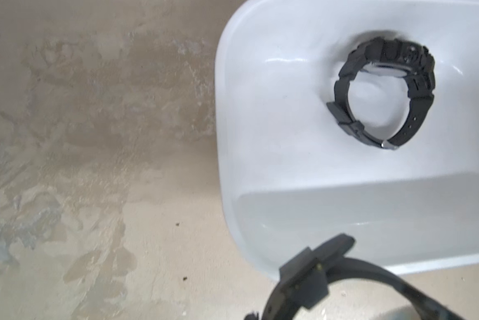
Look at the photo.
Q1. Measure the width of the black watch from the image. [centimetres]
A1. 7.7 centimeters

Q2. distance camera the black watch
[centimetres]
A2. 19.6 centimeters

